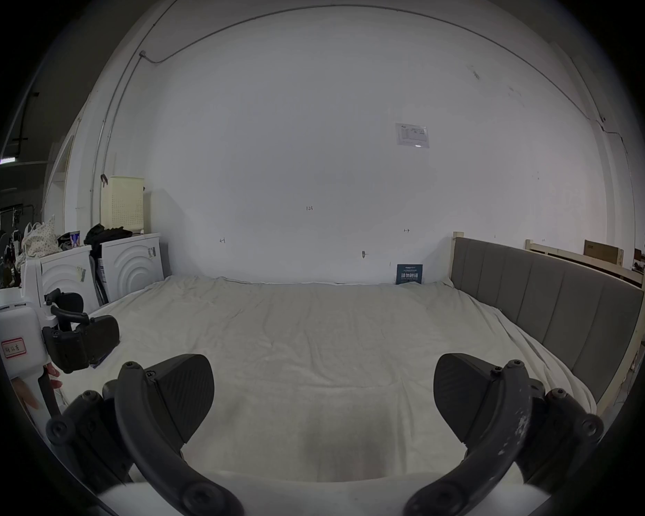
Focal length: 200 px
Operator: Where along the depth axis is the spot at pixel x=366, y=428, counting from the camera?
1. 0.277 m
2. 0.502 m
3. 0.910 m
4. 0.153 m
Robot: 1.
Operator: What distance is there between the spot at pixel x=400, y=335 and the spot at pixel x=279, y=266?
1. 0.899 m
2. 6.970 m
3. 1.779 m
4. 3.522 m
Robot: 1.
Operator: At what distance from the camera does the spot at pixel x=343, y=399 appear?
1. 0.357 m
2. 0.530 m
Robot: 1.
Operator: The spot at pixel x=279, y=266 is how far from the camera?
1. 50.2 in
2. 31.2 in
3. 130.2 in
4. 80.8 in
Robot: 1.
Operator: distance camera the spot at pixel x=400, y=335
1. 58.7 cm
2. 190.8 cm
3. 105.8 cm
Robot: 1.
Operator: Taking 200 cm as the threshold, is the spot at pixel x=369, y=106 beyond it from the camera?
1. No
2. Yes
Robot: 1.
